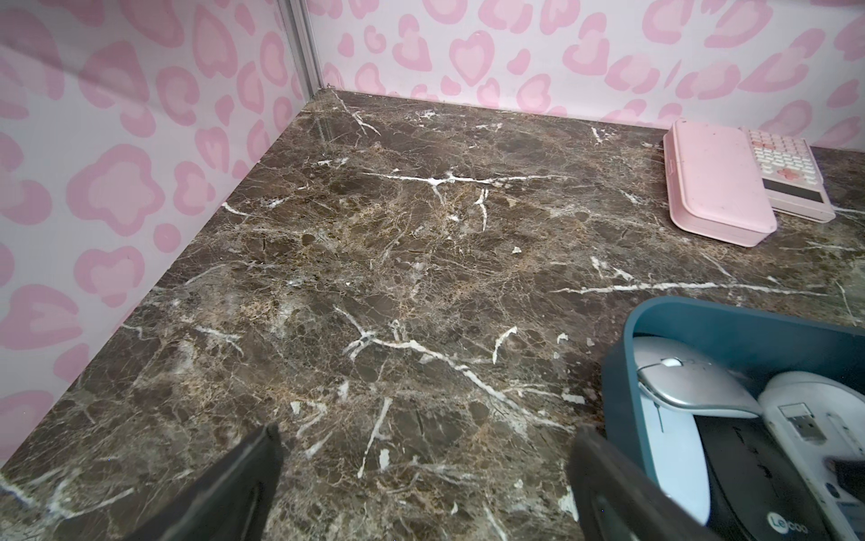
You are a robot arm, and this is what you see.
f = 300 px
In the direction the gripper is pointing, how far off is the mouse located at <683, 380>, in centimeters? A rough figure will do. 9
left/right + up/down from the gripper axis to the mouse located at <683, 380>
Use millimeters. right: 183, down: 73
